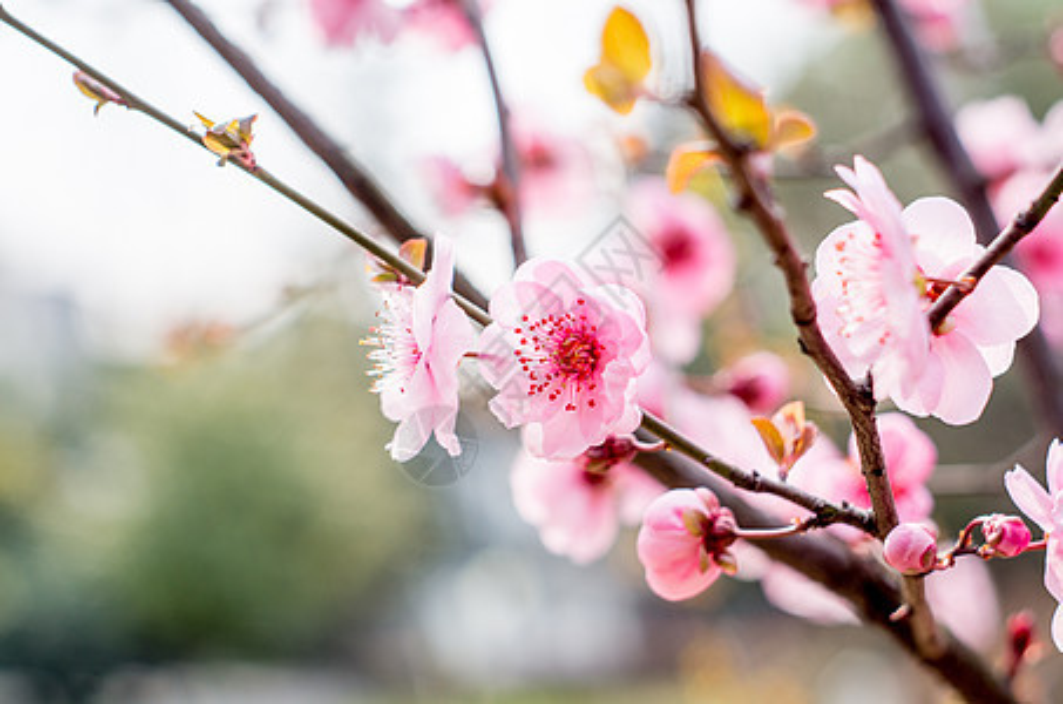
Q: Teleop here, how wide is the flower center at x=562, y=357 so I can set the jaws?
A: approximately 1.2 centimetres
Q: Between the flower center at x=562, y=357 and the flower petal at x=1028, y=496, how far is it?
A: approximately 5.5 centimetres
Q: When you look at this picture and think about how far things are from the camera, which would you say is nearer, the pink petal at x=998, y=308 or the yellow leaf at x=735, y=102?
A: the pink petal
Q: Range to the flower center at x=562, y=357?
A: approximately 18.7 centimetres
